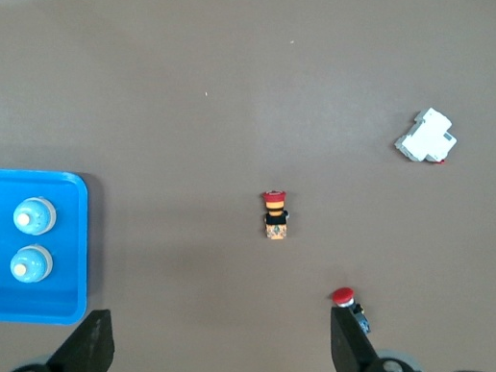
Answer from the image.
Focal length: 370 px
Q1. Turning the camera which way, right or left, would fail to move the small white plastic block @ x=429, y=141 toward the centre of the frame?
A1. Left

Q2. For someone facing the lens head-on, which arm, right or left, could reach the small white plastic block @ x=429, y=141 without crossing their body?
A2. Left

